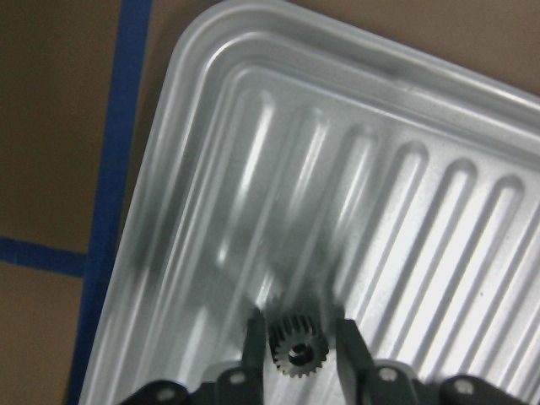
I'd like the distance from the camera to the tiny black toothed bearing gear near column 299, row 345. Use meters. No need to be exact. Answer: About 0.15 meters
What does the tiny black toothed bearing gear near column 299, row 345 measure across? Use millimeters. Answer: About 21 millimeters
